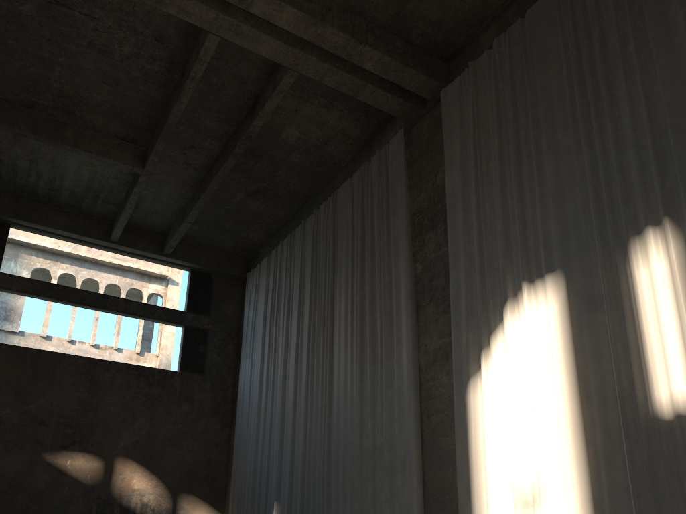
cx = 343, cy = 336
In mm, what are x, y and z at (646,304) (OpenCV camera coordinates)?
(3181, -333, 6178)

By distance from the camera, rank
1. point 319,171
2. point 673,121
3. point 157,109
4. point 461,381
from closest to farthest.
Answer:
point 673,121 → point 461,381 → point 157,109 → point 319,171

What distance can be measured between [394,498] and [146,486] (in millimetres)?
8152

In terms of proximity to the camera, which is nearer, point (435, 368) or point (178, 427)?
point (435, 368)

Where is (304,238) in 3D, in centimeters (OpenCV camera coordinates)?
(-93, -237, 1423)

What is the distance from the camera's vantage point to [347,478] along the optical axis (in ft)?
34.5

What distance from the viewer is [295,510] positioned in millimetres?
11945

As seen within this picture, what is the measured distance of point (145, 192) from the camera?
1460 cm

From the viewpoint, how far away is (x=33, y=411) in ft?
46.0

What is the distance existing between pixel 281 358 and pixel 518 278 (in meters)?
7.34

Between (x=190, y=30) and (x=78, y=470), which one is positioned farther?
(x=78, y=470)

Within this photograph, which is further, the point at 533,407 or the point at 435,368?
the point at 435,368

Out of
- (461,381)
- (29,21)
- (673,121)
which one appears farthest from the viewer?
(29,21)

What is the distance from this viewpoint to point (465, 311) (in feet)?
28.1

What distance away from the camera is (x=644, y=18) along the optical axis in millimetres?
6947

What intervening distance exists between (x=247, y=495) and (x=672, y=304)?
35.4 ft

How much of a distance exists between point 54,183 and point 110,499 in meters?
7.82

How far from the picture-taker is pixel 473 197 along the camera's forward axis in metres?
8.88

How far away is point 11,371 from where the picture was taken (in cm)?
1401

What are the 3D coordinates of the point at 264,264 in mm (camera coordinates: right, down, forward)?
(-2179, -2009, 16295)

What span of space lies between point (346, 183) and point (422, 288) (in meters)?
4.05

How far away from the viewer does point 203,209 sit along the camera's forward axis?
50.1 feet

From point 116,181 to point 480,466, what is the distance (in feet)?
36.4
